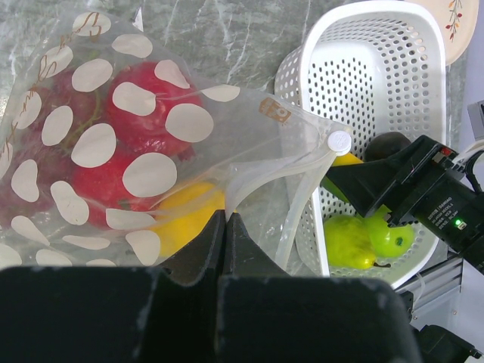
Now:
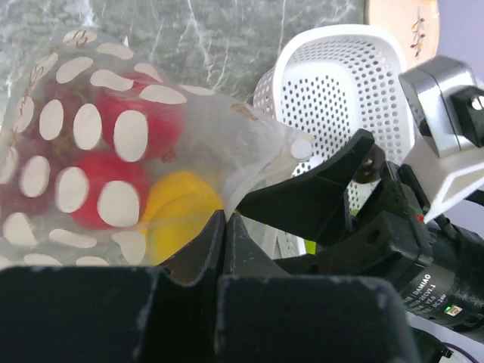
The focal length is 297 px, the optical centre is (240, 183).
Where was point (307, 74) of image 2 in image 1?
[333, 56]
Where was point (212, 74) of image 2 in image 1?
[232, 53]
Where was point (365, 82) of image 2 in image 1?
[395, 66]
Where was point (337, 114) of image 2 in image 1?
[362, 100]
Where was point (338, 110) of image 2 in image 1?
[363, 96]
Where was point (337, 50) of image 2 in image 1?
[369, 29]
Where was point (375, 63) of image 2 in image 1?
[409, 45]
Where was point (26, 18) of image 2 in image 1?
out of view
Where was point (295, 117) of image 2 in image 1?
[318, 103]
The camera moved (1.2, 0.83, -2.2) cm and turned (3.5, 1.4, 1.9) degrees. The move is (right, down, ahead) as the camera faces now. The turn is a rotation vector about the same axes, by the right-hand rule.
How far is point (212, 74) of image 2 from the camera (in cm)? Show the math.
Same point in image 1: (232, 53)
Lens distortion: small
With the camera's turn undone = (232, 53) rotated by (-3.5, -1.4, -1.9) degrees = (221, 74)
Shift in x = 221 - 212 = 9 px, too small to triangulate
Estimated depth ≈ 36.4 cm
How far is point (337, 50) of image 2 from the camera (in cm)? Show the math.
Same point in image 1: (369, 29)
Lens distortion: small
With the camera's turn undone = (369, 29) rotated by (-3.5, -1.4, -1.9) degrees = (352, 49)
Shift in x = 352 - 337 = 15 px
Pixels from centre = 352 - 240 = 112 px
Depth = (focal length × move right - pixels from centre × move ahead) / shift = (297 × 1.2 - 112 × (-2.2)) / 15 = (356.4 - (-246.4)) / 15 = 602.8 / 15 = 40.2 cm
